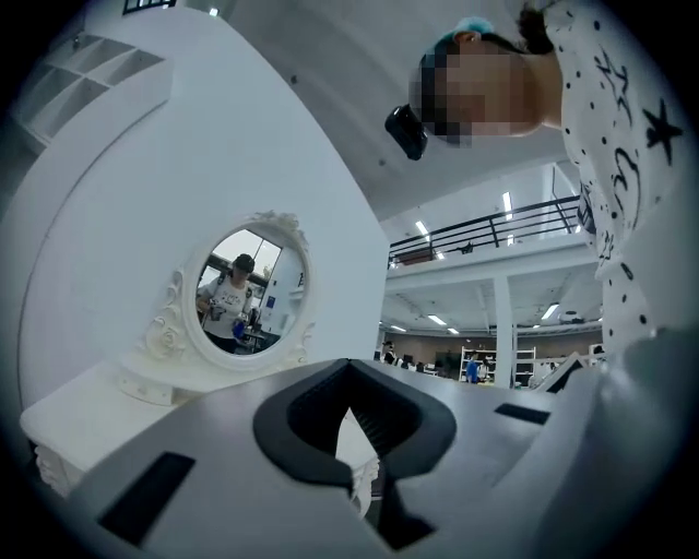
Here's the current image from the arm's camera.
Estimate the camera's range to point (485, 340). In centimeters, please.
about 534.8 cm

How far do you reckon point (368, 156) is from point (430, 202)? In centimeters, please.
about 209.6 cm

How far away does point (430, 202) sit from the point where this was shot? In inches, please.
about 159.6 in

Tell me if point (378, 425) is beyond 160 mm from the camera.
no

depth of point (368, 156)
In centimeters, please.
about 378.0 cm

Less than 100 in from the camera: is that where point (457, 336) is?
no

